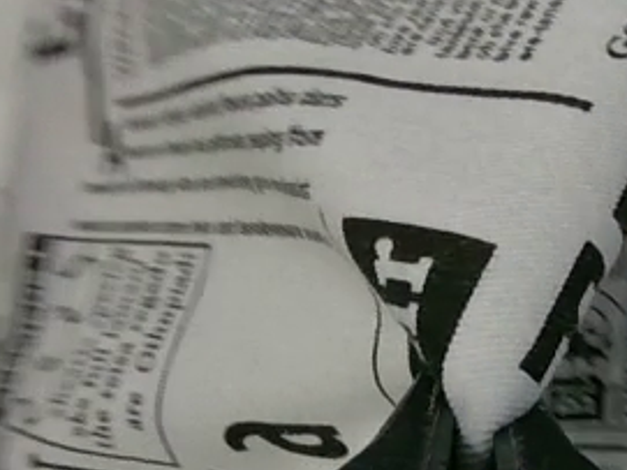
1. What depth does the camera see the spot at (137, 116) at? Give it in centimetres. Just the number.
24.3
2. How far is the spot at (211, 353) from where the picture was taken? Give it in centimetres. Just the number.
21.5
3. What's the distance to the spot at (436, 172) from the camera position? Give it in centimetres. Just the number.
17.0
